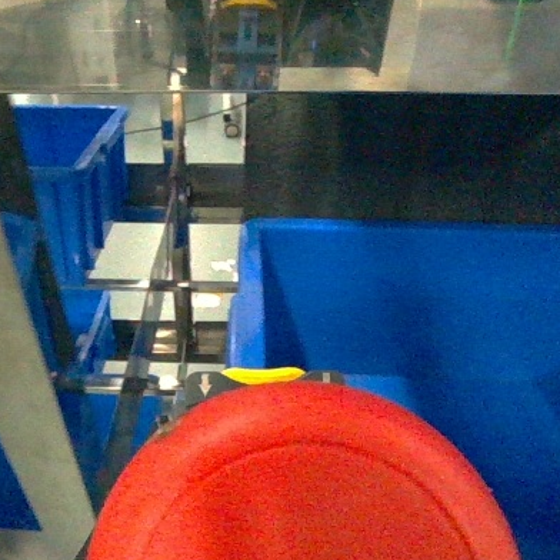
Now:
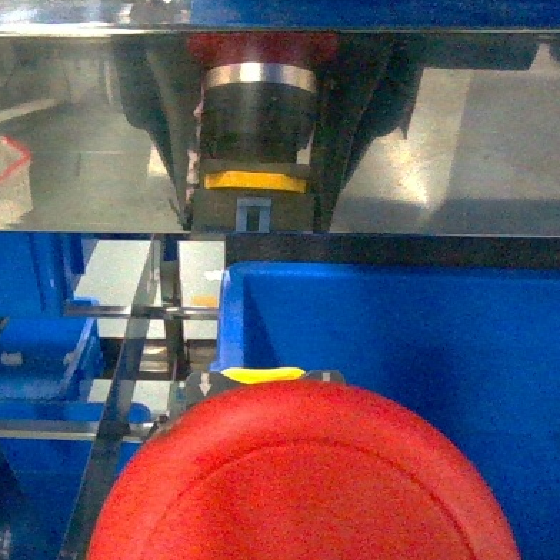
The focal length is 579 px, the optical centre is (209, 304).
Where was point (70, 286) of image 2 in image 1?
[92, 258]
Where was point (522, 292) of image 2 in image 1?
[507, 244]
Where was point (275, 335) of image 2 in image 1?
[287, 285]
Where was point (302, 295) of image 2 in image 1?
[311, 247]
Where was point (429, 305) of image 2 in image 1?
[425, 256]
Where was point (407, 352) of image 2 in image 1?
[406, 301]
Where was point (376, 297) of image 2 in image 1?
[378, 250]
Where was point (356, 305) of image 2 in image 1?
[360, 256]
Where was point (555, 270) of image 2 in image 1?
[536, 226]
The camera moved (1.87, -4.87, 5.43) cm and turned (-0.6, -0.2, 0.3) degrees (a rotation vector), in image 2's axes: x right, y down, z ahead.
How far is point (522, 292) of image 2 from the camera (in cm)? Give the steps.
In image 1: (507, 244)
Lens distortion: small
Without the rotation = (507, 244) rotated by (0.6, 0.2, -0.3) degrees = (510, 236)
Parallax in y = 236 - 292 = -56 px
Pixels from centre = 236 - 304 = -68 px
Depth = (focal length * move down - pixels from centre * move ahead) / parallax = (579 * (-4.87) - (-68) * 5.43) / (-56) = (-2819.73 - (-369.24)) / (-56) = -2450.49 / (-56) = 43.8 cm
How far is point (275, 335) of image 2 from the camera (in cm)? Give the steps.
In image 1: (287, 285)
Lens distortion: small
Without the rotation = (287, 285) rotated by (0.6, 0.2, -0.3) degrees = (289, 279)
Parallax in y = 279 - 335 = -56 px
Pixels from centre = 279 - 304 = -25 px
Depth = (focal length * move down - pixels from centre * move ahead) / parallax = (579 * (-4.87) - (-25) * 5.43) / (-56) = (-2819.73 - (-135.75)) / (-56) = -2683.98 / (-56) = 47.9 cm
